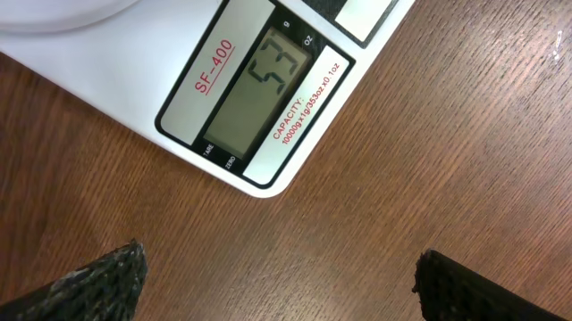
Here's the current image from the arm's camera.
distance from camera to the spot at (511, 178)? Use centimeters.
about 15.1cm

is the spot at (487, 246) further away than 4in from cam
yes

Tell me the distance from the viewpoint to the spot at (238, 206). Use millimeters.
about 149mm

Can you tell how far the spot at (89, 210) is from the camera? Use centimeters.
about 14.7cm

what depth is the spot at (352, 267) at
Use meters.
about 0.159m

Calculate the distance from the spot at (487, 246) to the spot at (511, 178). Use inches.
about 1.6in

